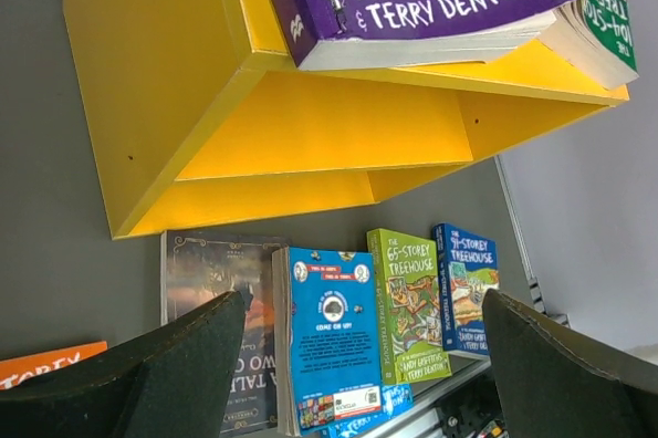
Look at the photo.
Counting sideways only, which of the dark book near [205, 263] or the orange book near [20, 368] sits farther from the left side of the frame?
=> the dark book
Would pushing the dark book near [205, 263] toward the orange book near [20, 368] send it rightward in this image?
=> no
